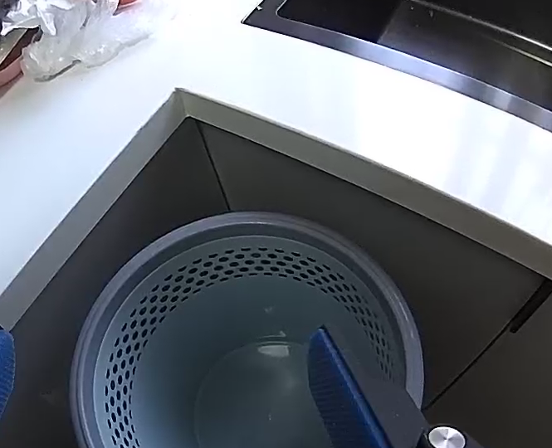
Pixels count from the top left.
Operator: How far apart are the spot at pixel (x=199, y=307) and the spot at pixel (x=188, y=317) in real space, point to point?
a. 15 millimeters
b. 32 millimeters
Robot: a
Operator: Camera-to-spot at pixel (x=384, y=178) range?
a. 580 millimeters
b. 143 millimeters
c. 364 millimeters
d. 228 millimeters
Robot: c
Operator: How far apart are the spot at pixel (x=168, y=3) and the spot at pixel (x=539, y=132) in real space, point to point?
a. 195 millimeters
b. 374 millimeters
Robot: b
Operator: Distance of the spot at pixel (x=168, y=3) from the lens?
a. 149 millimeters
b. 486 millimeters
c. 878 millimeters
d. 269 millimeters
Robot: b
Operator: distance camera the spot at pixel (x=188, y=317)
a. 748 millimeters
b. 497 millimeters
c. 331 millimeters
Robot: b
